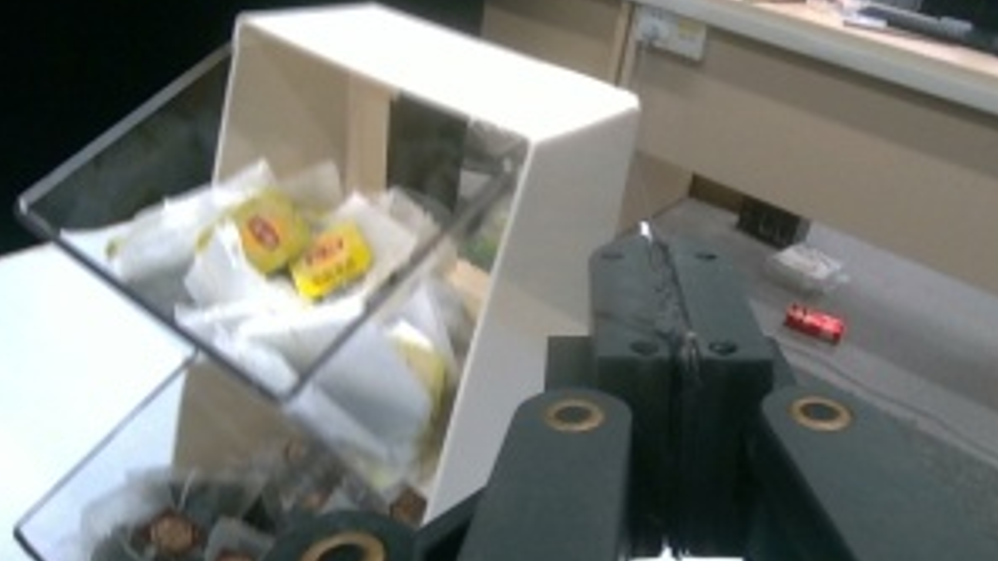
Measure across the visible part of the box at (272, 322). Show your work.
Actual size: about 26.4 cm
Edges: (16, 530), (580, 74)
Apparent size = sqrt((580 - 16)^2 + (530 - 74)^2) = 725 px
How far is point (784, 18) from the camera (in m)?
1.463
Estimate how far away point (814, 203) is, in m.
1.591
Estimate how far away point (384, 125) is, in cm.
32.6
